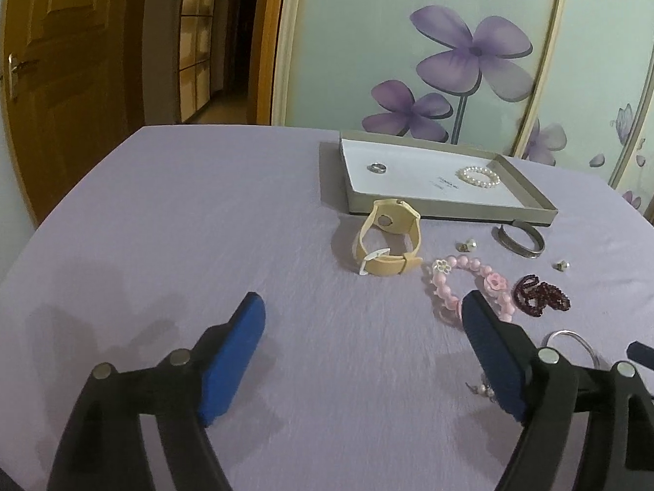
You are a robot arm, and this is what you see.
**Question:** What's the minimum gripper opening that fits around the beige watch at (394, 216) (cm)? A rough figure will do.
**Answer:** 6 cm

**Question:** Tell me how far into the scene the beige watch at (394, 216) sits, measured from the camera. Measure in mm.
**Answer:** 290 mm

